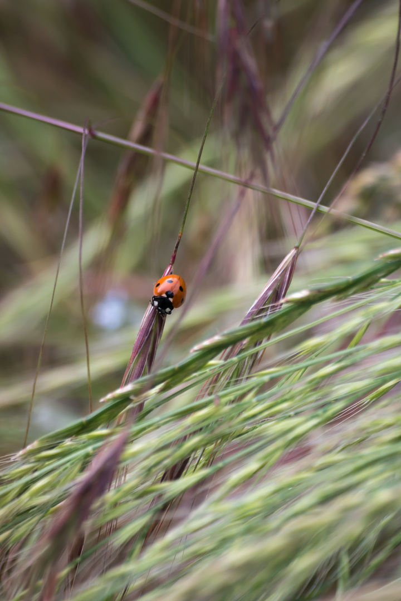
Input: What's the reddish grass spike seen at (145,343)'s width (centimeters)?
Output: 0.4 cm
Input: What depth would a depth sensor at the camera report for the reddish grass spike seen at (145,343)?
[A] 4.1 cm [B] 8.6 cm
Output: [B]
Input: What's the camera's distance to the slender stalk seen at (54,291)?
[A] 4.1 cm [B] 2.2 cm [C] 7.7 cm
Output: [C]
Input: real length of the slender stalk seen at (54,291)?
[A] 4.8 cm [B] 9.4 cm
Output: [A]
